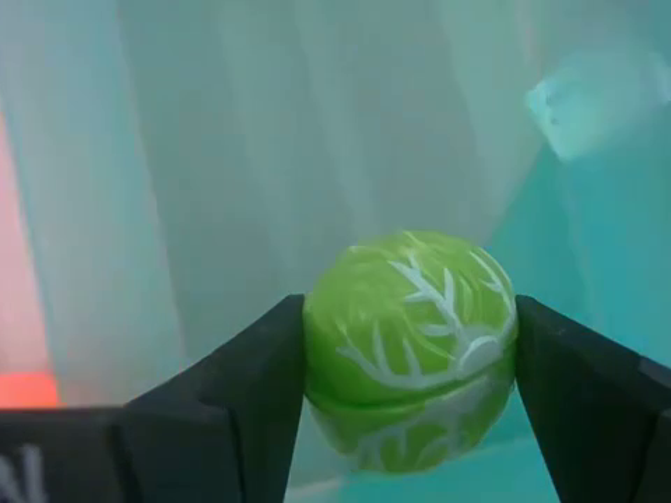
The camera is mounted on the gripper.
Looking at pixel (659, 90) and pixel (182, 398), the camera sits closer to pixel (182, 398).
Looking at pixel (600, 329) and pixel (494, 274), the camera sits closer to pixel (494, 274).
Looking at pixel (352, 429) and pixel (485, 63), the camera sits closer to pixel (352, 429).
